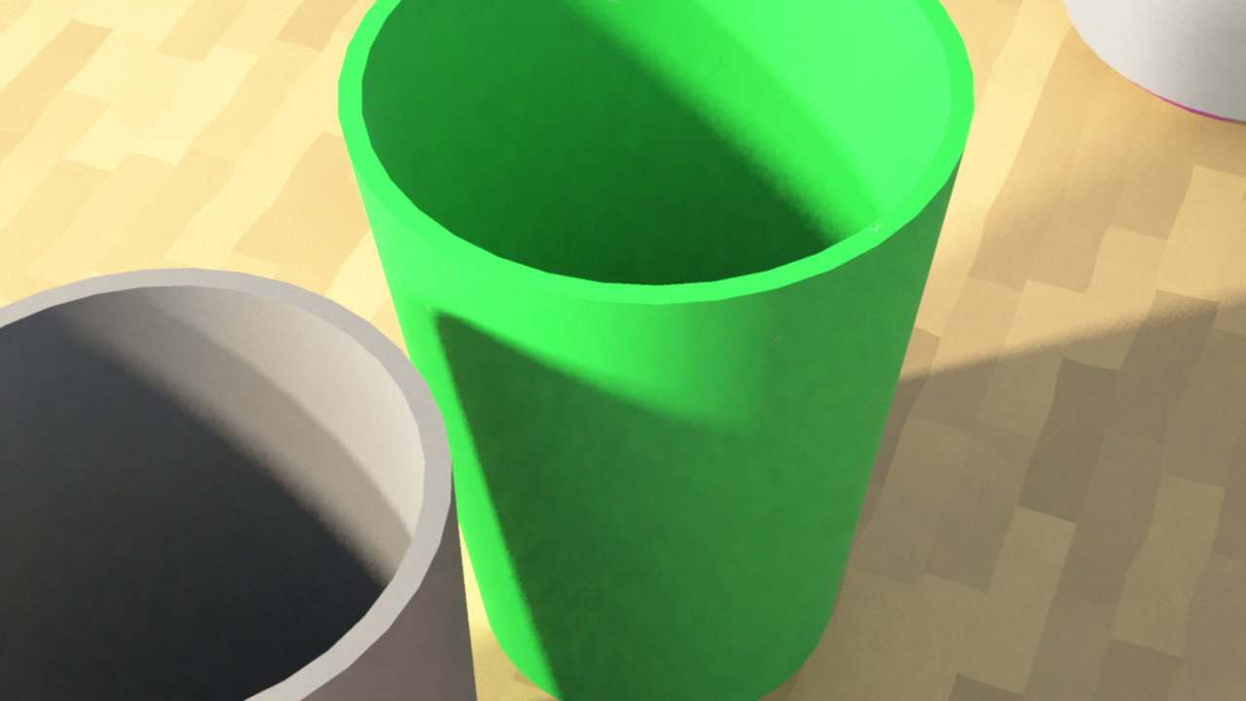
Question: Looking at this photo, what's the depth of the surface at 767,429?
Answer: Roughly 11.4 inches.

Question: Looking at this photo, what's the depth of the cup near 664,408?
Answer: Roughly 11.1 inches.

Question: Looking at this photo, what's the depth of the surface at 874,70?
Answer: Roughly 12.4 inches.

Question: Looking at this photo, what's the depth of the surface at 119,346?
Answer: Roughly 10.9 inches.

